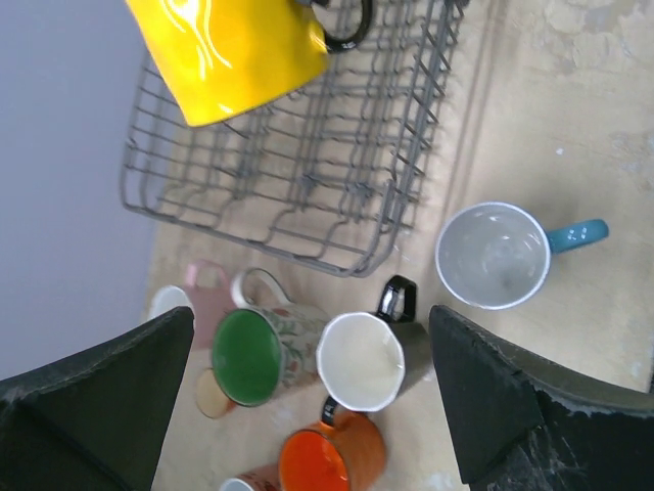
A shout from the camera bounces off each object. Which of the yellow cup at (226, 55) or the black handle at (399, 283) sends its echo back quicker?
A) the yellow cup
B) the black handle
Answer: A
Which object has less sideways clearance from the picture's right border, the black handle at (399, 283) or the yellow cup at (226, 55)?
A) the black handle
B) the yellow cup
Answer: A
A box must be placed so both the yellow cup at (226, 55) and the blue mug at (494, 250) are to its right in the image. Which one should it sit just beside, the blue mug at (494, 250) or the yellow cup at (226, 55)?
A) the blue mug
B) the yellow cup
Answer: B
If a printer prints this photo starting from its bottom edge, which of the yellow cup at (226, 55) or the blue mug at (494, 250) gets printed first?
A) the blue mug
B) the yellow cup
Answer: A
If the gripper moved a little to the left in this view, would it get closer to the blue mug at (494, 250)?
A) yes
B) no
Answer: B
